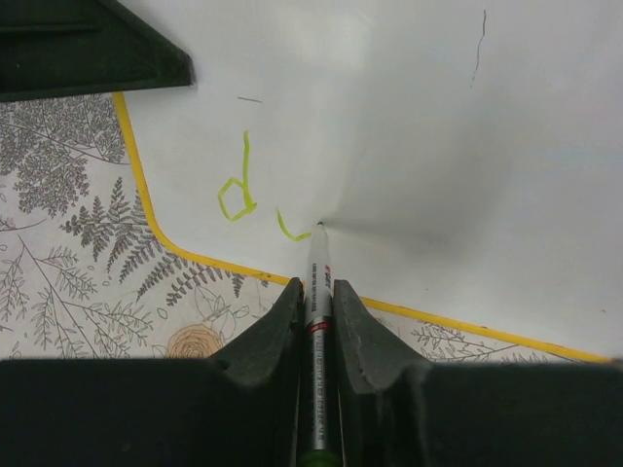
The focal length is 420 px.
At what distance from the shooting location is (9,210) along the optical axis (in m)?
0.306

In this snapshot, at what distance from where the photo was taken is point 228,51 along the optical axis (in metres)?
0.170

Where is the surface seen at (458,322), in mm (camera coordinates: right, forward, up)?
(82, 229, -49)

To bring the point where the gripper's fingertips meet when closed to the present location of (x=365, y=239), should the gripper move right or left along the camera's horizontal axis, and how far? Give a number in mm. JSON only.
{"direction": "right", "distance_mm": 24}

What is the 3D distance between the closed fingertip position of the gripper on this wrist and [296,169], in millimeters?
69

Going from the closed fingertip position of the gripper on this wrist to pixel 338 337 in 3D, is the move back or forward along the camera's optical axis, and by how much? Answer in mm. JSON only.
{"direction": "back", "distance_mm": 50}

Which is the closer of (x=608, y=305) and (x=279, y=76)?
(x=279, y=76)

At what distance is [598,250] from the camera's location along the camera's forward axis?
0.182 metres

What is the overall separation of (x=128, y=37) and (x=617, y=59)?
175 mm

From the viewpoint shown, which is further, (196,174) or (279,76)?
(196,174)

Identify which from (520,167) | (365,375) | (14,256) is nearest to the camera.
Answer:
(365,375)

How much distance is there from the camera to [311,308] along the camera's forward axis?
0.406ft

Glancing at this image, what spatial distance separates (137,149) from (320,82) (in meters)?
0.105

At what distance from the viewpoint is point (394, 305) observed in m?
0.234

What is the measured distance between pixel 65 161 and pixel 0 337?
0.128 meters

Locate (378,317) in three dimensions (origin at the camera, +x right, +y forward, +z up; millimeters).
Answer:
(40, 250, -50)

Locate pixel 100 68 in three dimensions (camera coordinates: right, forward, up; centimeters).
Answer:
(-8.2, 16.6, 6.4)

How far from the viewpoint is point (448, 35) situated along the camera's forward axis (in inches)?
5.69

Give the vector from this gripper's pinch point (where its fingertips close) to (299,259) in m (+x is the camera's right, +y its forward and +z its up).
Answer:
(-0.010, 0.079, 0.006)

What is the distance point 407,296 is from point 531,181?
8.8cm

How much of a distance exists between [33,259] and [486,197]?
29.2 cm

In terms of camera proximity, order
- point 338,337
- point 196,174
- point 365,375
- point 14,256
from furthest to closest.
1. point 14,256
2. point 196,174
3. point 338,337
4. point 365,375

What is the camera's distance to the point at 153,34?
165mm

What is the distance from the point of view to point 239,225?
0.226m

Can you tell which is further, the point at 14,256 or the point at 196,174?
the point at 14,256

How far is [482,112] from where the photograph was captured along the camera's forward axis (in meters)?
0.158

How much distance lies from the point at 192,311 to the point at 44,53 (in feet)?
0.529
